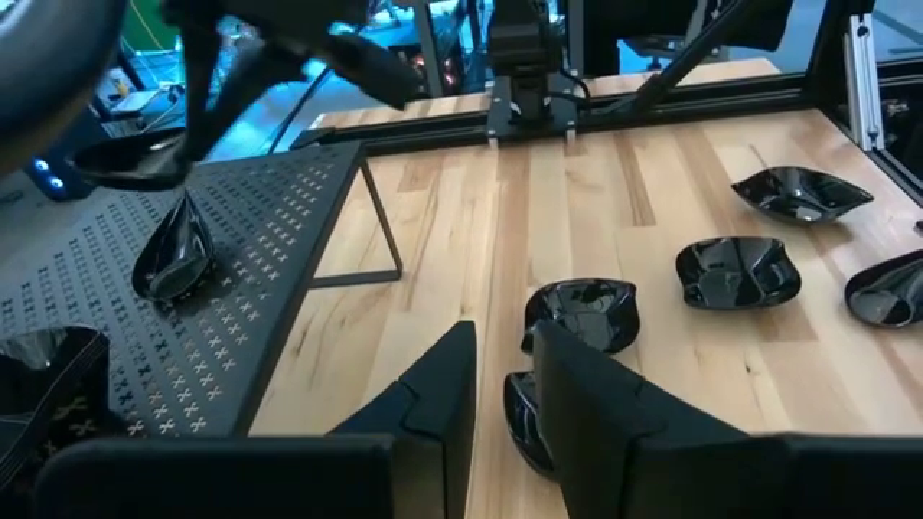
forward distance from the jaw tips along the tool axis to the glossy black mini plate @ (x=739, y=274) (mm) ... 261
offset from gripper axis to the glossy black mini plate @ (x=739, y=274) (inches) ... right: 8.5, down: 3.3
